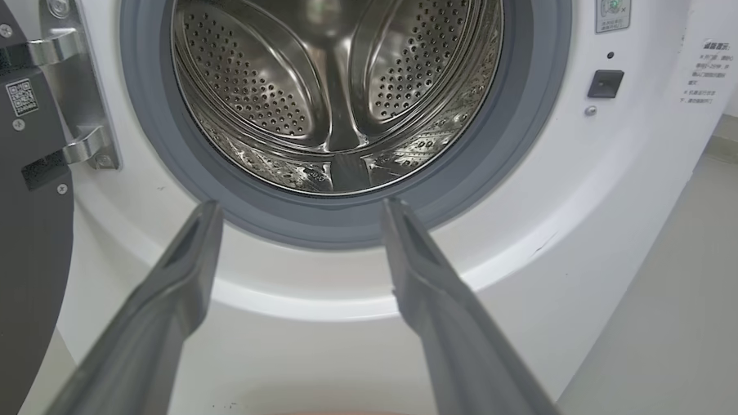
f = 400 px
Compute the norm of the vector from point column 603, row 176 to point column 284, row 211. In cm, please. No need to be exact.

29 centimeters

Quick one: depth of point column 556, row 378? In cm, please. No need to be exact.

55 centimeters

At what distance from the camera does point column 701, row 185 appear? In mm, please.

1212 millimeters

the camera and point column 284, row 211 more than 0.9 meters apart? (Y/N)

N

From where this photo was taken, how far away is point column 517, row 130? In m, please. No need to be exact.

0.36 meters

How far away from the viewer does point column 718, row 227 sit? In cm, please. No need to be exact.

106 centimeters

